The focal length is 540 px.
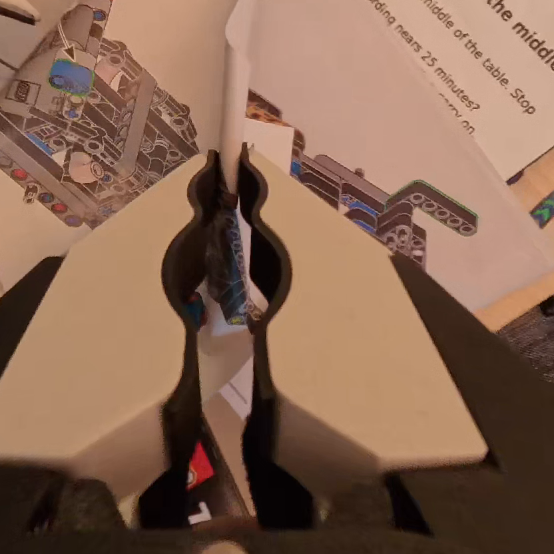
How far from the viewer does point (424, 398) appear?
7.5 centimetres

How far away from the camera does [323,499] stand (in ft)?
0.26

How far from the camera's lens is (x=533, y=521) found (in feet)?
0.21

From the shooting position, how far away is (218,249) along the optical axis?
0.475ft

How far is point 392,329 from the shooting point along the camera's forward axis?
0.08 metres

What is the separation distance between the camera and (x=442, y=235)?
189mm

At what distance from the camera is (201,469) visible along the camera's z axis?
184 millimetres

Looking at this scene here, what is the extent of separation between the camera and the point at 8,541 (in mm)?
54
